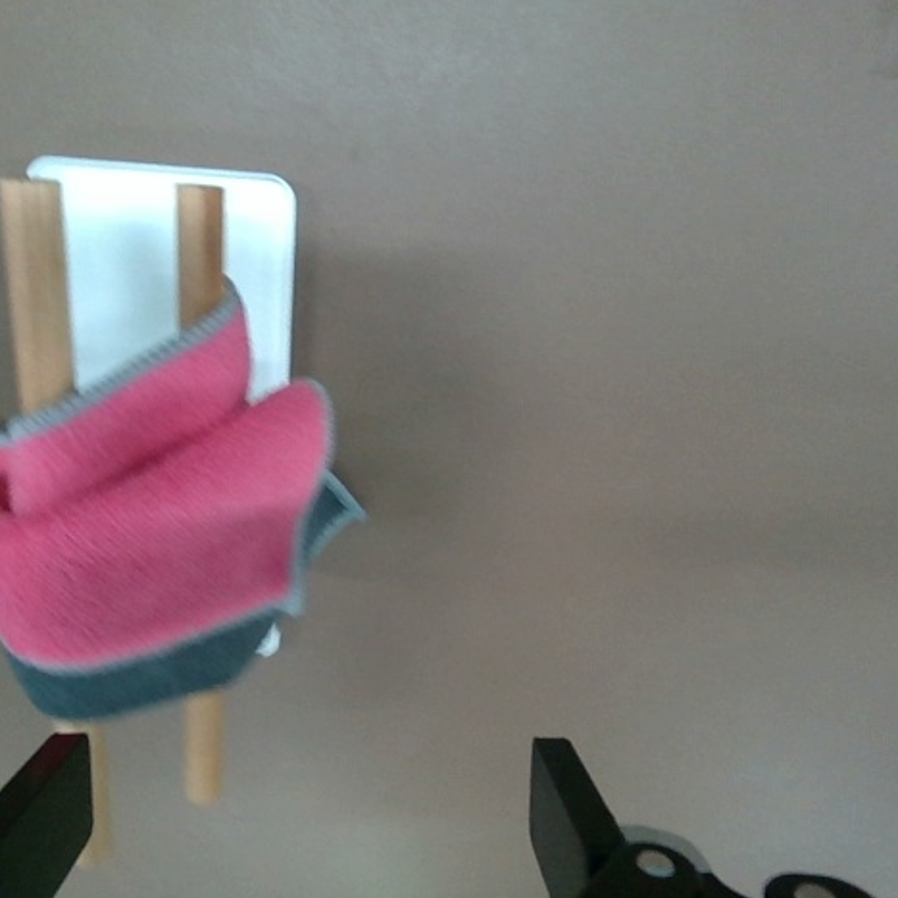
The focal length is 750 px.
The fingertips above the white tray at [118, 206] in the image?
No.

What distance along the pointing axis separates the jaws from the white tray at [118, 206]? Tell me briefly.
Still 5.9 inches.

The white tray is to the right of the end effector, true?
No

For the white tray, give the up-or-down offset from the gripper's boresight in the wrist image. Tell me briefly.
Target offset 6.2 inches up.

